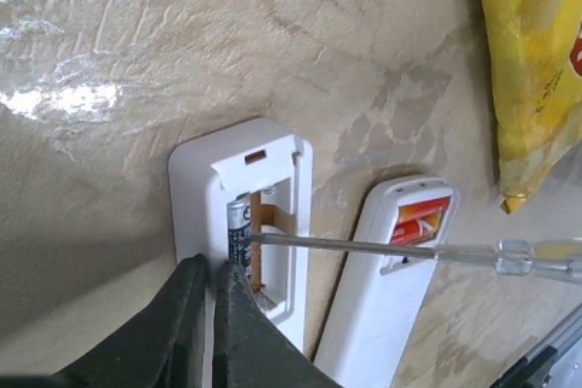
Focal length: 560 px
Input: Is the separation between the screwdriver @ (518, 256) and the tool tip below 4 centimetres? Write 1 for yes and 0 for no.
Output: 0
